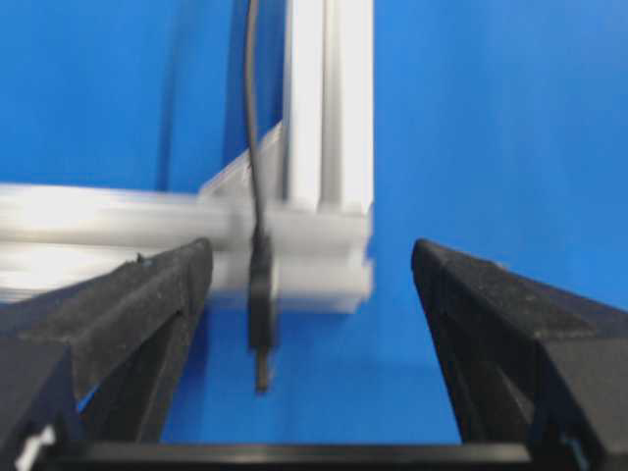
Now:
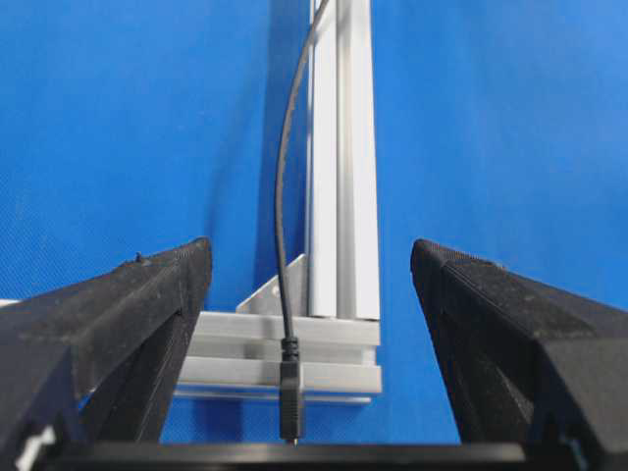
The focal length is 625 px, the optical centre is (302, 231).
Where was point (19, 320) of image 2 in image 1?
on the gripper
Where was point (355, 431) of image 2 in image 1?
[339, 340]
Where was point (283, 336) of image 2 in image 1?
[252, 230]
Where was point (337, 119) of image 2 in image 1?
out of view
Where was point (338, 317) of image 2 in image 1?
[319, 208]
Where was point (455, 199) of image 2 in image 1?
[464, 70]
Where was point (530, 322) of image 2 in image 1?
on the gripper
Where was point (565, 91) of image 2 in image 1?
out of view
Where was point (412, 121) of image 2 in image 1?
out of view
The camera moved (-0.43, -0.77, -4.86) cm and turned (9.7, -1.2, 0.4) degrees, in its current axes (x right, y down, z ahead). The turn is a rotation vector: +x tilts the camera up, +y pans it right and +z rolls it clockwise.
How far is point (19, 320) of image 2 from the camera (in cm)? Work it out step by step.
In image 1: it moves with the camera, so can't triangulate
Depth ~ 8.7 cm
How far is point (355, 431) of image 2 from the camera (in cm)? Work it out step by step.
In image 1: (339, 340)
Lens distortion: small
With the camera's turn undone = (339, 340) rotated by (-9.7, 1.2, -0.4) degrees = (355, 453)
Disparity in y = 453 - 431 = 22 px
Pixels from centre = 453 - 231 = 222 px
Depth = (focal length * move down - pixels from centre * move ahead) / disparity = (625 * (-0.77) - 222 * (-4.86)) / 22 = (-481.25 - (-1078.92)) / 22 = 597.67 / 22 = 27.2 cm
